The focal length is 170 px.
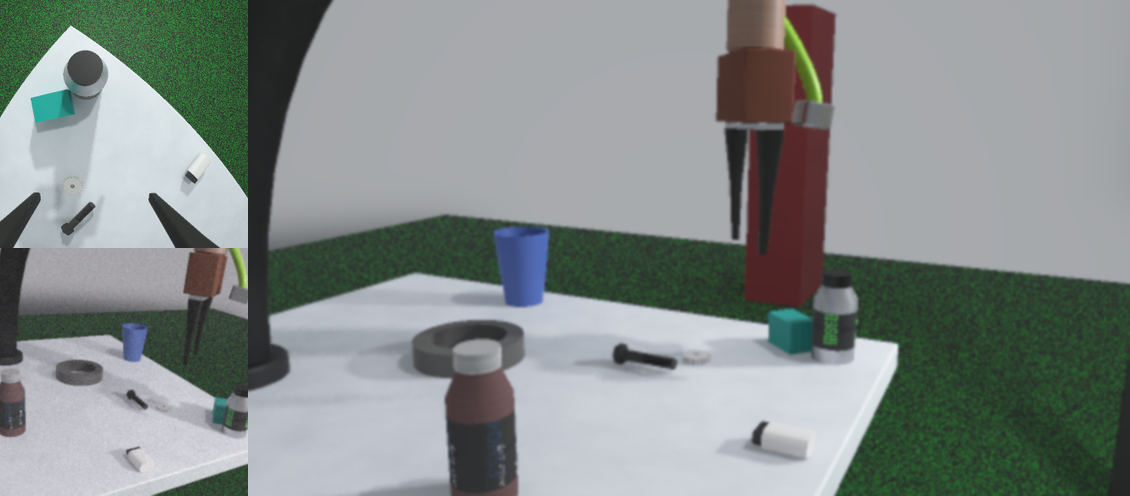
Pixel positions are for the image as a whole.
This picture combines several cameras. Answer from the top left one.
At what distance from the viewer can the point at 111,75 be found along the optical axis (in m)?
0.233

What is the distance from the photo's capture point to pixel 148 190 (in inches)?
10.16

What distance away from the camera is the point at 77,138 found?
0.230 m

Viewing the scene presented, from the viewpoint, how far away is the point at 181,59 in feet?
3.878

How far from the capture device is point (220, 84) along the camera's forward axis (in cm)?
126.6

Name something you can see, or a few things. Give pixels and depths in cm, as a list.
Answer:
- bolt (77, 219): 22.4 cm
- plug (197, 167): 25.5 cm
- bottle (86, 74): 13.9 cm
- block (52, 105): 18.8 cm
- gear (74, 181): 22.7 cm

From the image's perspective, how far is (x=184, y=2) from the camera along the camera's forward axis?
3.816 ft

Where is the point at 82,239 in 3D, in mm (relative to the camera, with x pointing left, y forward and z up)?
(64, 243, -195)

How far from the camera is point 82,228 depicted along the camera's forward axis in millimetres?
242

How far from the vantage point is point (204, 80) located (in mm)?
1231

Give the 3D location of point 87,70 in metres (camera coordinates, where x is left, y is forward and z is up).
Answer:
(0.029, 0.139, 0.045)
